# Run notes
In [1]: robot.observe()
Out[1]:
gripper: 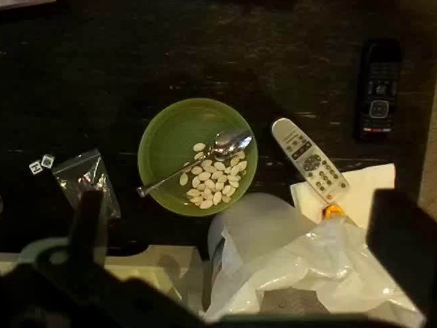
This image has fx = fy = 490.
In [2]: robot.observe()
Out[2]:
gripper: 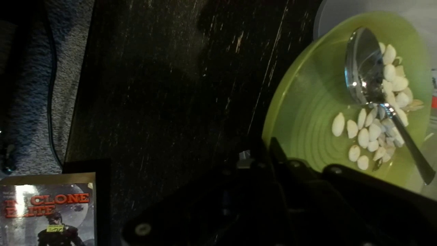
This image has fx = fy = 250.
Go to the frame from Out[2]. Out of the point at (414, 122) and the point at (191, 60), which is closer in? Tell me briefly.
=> the point at (414, 122)
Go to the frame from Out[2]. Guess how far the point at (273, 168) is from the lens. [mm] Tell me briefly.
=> It's 125 mm away.
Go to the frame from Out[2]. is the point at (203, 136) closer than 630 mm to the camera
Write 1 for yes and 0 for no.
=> 1
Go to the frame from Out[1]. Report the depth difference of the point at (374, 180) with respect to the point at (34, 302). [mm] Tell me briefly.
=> By about 724 mm.
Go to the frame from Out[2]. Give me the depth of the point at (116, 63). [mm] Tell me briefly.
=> Depth: 338 mm.
